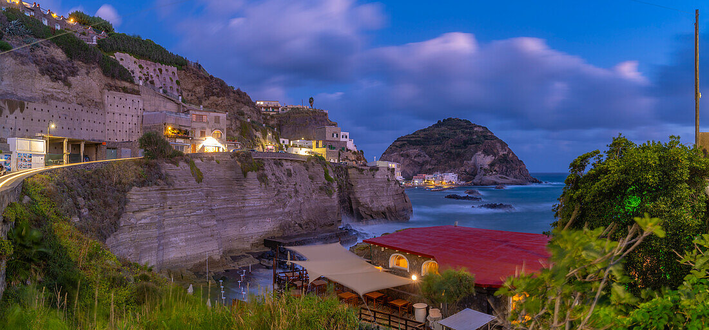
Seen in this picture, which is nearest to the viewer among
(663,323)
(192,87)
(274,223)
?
(663,323)

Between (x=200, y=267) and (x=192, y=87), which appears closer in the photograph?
(x=200, y=267)

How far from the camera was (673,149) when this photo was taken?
10695 mm

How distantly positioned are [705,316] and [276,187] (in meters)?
35.7

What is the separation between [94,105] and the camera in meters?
43.7

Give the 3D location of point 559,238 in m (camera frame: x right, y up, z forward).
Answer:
(1.49, -0.53, 2.70)

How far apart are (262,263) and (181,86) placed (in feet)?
149

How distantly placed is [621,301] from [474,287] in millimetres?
11722

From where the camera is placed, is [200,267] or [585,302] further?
[200,267]

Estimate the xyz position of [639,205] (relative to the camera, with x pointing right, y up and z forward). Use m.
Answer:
(8.39, -1.21, 10.95)

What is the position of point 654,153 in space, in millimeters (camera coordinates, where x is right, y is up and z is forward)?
(8971, 337, 11094)

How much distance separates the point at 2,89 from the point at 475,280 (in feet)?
153

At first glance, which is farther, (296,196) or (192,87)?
(192,87)

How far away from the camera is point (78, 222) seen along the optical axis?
1883 cm

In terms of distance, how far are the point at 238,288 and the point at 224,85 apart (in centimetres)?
5161

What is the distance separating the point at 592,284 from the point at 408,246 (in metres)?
14.4

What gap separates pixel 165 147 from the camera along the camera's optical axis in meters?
28.3

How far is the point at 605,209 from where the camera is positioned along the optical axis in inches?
464

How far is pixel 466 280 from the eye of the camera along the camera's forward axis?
42.7 feet

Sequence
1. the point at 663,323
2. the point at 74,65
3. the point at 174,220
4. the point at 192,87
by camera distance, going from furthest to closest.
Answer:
the point at 192,87 > the point at 74,65 > the point at 174,220 > the point at 663,323

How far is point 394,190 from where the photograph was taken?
57.3m

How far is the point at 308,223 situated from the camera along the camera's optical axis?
3997cm

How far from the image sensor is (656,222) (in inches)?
97.5
